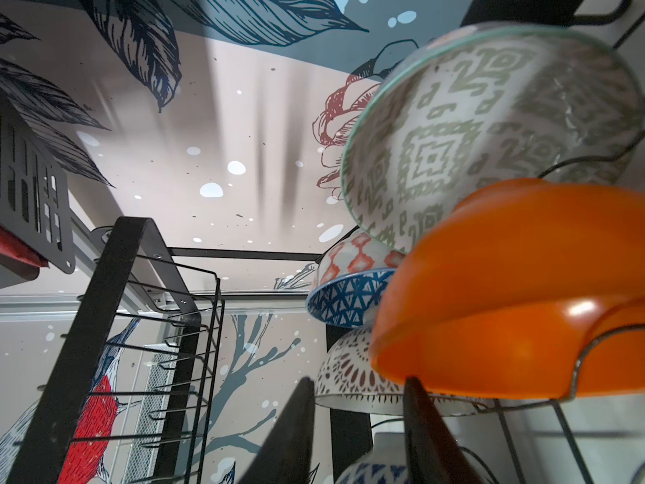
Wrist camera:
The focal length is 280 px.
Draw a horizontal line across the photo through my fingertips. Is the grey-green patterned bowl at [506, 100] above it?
Yes.
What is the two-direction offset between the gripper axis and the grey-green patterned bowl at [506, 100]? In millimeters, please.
It's 72 millimeters right and 79 millimeters up in the gripper's frame.
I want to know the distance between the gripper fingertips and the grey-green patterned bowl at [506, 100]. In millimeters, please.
Something like 140 millimeters.
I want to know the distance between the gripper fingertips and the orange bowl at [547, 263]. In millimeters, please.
Something like 70 millimeters.
